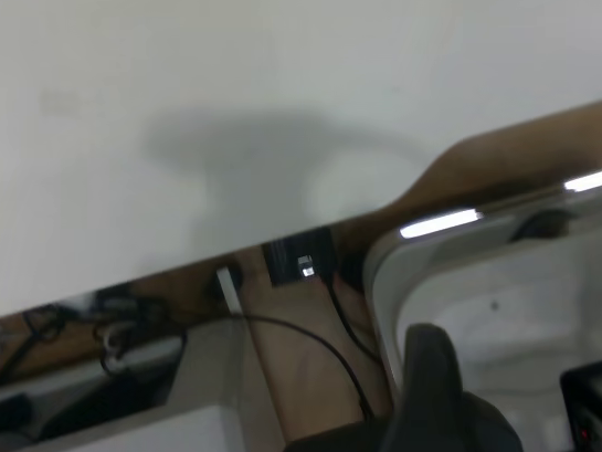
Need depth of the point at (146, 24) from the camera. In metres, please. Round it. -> Approx. 0.35 meters.
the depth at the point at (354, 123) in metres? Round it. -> Approx. 0.36 meters.
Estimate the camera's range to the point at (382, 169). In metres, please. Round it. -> Approx. 0.37 meters.
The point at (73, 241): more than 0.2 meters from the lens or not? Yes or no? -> Yes.
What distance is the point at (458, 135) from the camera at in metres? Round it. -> Approx. 0.37 meters.
